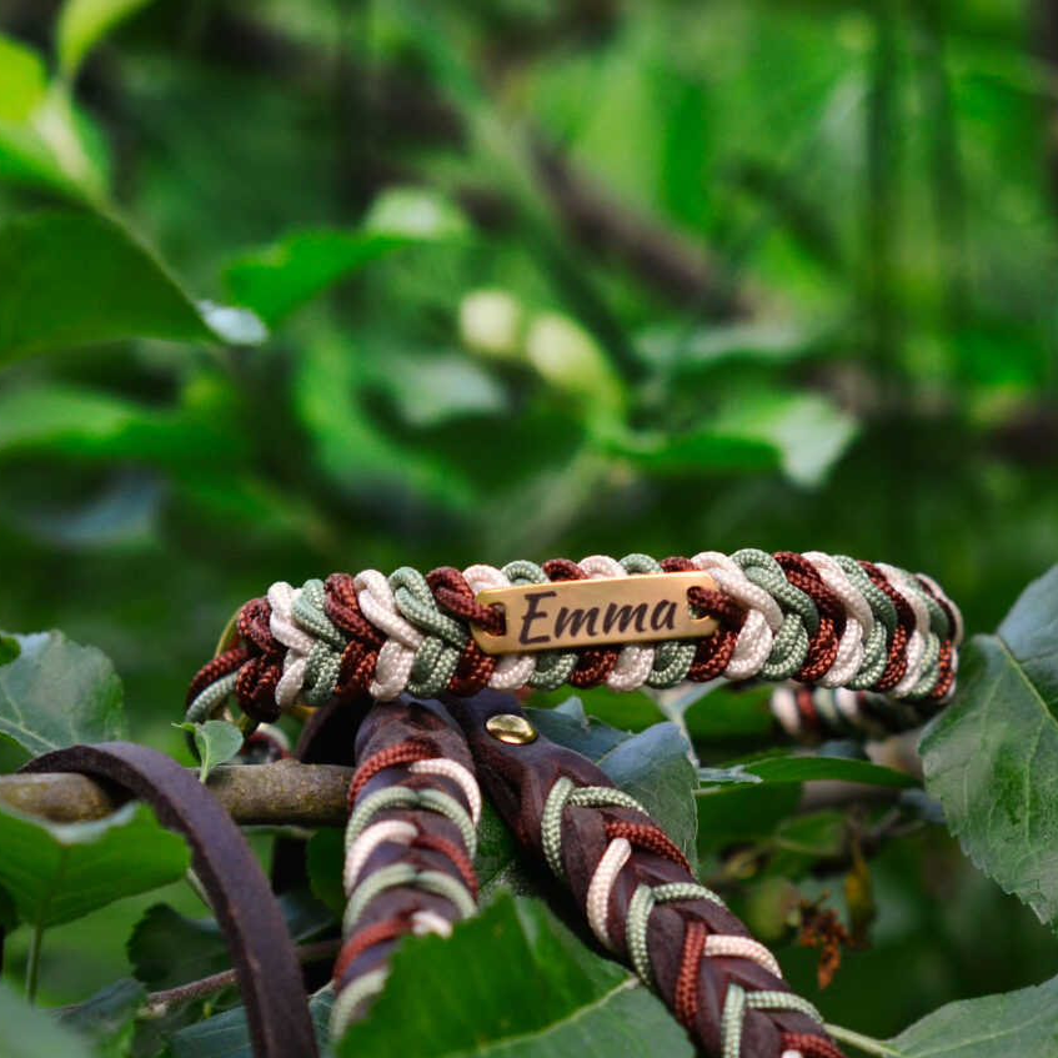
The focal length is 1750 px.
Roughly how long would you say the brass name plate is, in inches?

1.6 inches

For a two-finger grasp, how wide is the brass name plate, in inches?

0.5 inches

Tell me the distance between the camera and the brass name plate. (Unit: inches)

11.6 inches

